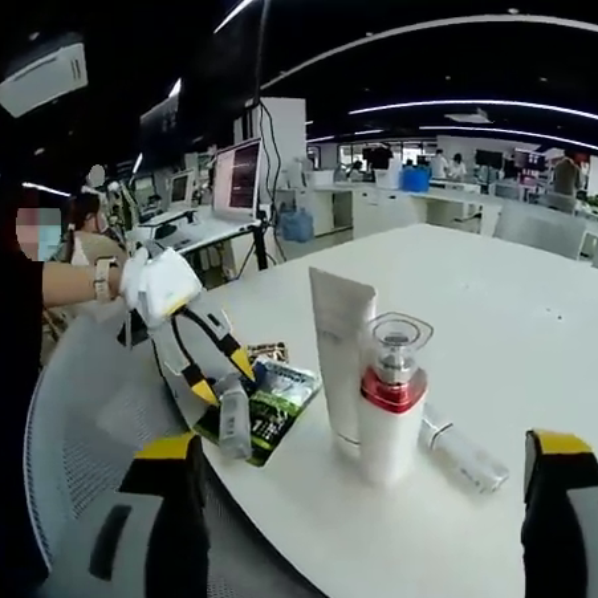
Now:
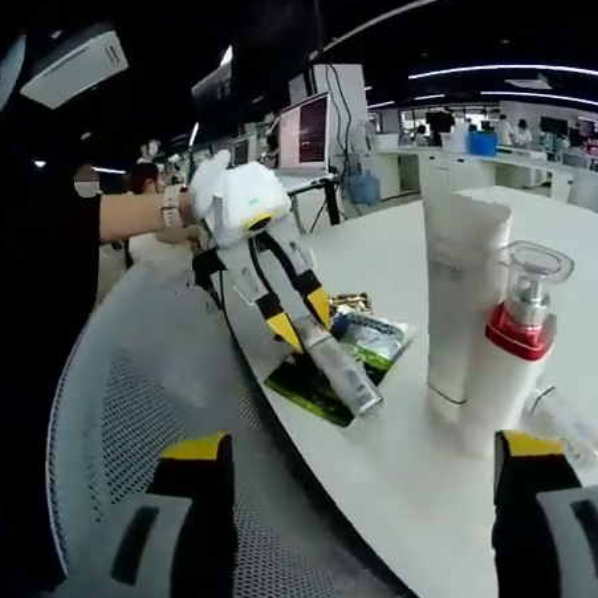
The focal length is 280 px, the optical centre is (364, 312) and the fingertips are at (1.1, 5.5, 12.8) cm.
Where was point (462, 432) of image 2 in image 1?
[364, 467]
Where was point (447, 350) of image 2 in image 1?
[338, 402]
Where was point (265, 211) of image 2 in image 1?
[181, 300]
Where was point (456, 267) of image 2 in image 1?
[336, 334]
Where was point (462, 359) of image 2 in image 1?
[351, 410]
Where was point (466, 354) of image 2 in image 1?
[352, 406]
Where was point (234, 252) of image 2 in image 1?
[159, 332]
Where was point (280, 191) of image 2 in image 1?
[192, 281]
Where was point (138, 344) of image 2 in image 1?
[86, 397]
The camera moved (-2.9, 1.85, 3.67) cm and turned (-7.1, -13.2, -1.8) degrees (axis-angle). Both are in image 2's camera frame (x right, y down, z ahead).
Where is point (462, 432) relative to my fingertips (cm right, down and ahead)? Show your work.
Same point in image 1: (364, 467)
Lens distortion: too large to triangulate
Estimated depth ≈ 20.7 cm
Right of the camera ≈ 8.1 cm
Down from the camera ≈ 10.1 cm
From the fingertips = (right, down, depth) - fingertips = (8.1, 10.1, 20.7) - (1.1, 5.5, 12.8) = (7.0, 4.6, 7.9) cm
Between the fingers? no
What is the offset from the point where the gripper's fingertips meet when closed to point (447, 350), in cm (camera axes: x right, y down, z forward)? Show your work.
Same point in image 1: (338, 402)
Lens distortion: too large to triangulate
Estimated depth ≈ 18.8 cm
Right of the camera ≈ 5.8 cm
Down from the camera ≈ 2.7 cm
From the fingertips = (right, down, depth) - fingertips = (5.8, 2.7, 18.8) - (1.1, 5.5, 12.8) = (4.7, -2.8, 6.0) cm
Between the fingers? no
